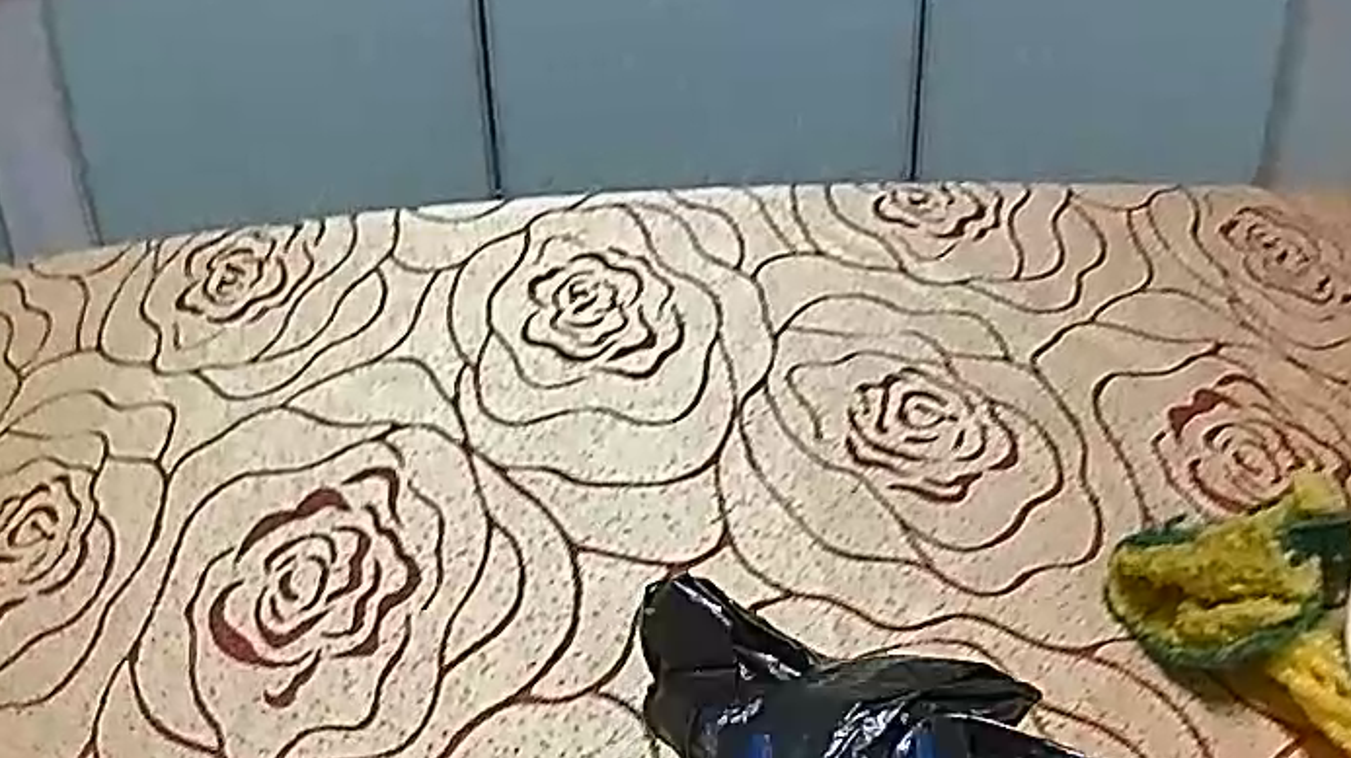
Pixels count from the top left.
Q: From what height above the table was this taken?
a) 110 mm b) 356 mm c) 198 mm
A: c)
